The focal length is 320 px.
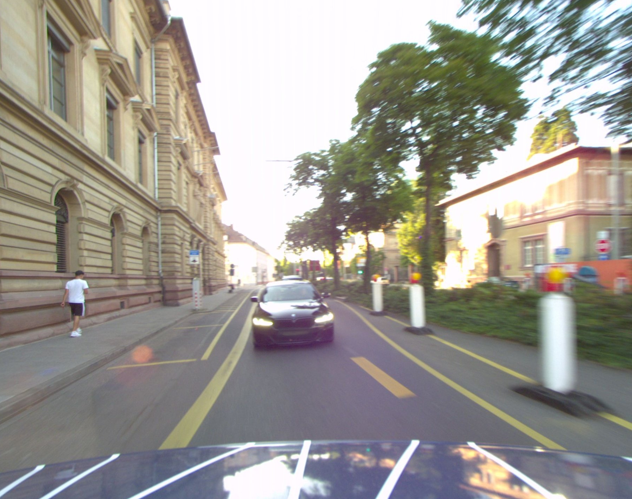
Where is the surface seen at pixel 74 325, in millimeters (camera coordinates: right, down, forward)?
(-6366, 2013, 8088)

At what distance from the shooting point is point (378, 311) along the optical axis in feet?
38.6

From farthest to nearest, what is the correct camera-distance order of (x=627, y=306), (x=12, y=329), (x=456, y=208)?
(x=456, y=208)
(x=12, y=329)
(x=627, y=306)

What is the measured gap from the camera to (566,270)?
16621 mm

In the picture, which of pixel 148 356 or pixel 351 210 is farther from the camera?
pixel 351 210

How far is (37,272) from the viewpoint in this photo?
8063mm

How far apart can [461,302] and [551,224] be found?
21806 millimetres

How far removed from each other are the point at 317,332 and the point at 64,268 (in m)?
8.61

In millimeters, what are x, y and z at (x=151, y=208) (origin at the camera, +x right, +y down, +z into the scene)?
(-8763, -2083, 17018)

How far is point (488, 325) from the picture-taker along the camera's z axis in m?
7.38

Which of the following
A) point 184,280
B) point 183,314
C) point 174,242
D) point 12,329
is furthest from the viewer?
point 184,280

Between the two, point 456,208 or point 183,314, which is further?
point 456,208

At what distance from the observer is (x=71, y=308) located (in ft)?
26.7

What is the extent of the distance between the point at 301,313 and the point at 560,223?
88.9 ft

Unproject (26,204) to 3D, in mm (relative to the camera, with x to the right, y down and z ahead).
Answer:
(-7107, -1077, 7802)

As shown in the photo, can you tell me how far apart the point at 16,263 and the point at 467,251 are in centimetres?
3809

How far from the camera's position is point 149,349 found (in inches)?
318

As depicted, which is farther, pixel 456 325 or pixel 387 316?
pixel 387 316

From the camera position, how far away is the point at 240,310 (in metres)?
16.6

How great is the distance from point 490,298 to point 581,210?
825 inches

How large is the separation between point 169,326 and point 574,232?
91.5ft

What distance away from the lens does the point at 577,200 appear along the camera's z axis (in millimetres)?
24255

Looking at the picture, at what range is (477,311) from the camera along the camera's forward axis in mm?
8493
